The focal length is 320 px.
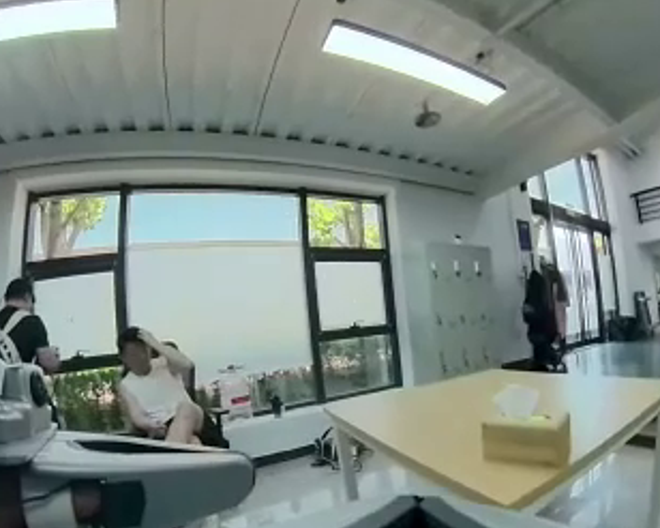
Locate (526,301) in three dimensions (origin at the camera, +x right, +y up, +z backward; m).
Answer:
(2.203, -0.363, -3.219)

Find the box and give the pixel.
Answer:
[526,430]

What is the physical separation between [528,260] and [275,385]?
11.740 feet

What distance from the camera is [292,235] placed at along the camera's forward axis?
3.249 m

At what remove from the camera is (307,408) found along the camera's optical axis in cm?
282.4

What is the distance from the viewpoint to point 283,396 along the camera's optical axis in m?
2.878

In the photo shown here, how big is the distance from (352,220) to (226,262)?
4.317ft

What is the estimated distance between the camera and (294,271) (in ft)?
10.439

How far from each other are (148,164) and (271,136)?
1.036 metres

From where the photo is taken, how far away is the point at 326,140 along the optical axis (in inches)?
121.27

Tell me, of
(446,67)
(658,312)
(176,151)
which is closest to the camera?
(446,67)

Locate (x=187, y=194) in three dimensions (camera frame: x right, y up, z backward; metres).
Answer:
(-1.295, 0.647, -3.036)

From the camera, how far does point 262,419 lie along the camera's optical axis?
8.515ft

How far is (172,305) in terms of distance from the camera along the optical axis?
278.7cm

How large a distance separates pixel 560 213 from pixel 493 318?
2597 mm

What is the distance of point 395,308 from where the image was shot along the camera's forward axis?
3335 mm

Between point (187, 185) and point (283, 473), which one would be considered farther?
point (187, 185)

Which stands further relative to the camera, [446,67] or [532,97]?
[532,97]
